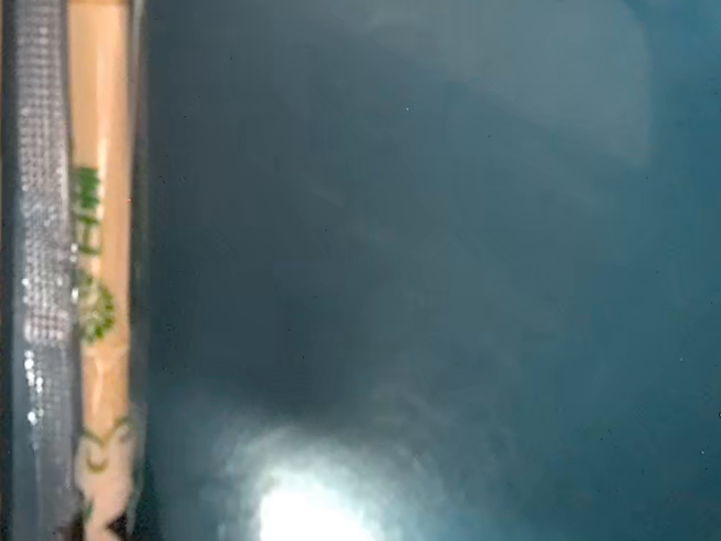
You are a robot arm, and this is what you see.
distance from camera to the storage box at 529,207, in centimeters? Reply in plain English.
Measured from the camera, the storage box at 529,207 is 9.5 cm away.
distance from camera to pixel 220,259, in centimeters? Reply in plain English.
Measured from the camera, pixel 220,259 is 8.8 cm away.
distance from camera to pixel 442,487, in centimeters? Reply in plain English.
Measured from the camera, pixel 442,487 is 10.6 cm away.
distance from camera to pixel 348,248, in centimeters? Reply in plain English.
Measured from the camera, pixel 348,248 is 9.2 cm away.
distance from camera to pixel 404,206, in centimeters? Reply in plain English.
Measured from the camera, pixel 404,206 is 9.2 cm away.
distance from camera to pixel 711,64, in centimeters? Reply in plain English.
Measured from the camera, pixel 711,64 is 9.4 cm away.
